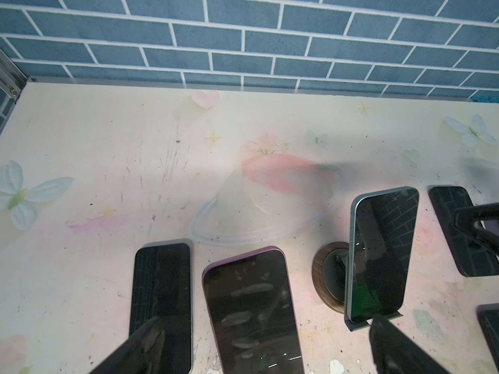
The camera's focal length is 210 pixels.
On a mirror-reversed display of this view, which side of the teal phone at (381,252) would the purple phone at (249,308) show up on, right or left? right
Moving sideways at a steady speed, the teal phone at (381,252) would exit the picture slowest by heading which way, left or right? left
